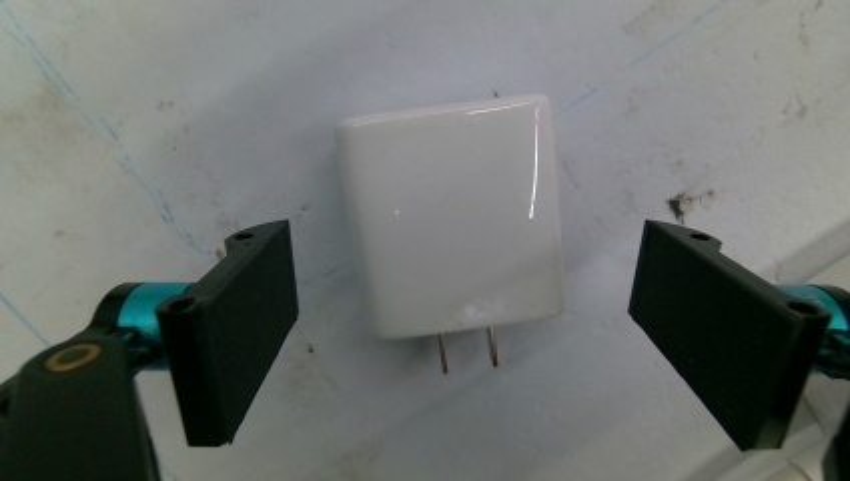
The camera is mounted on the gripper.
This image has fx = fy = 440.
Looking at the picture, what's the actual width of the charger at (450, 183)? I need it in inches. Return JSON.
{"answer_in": 1.6}
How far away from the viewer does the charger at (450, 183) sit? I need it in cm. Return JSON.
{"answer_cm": 8.7}
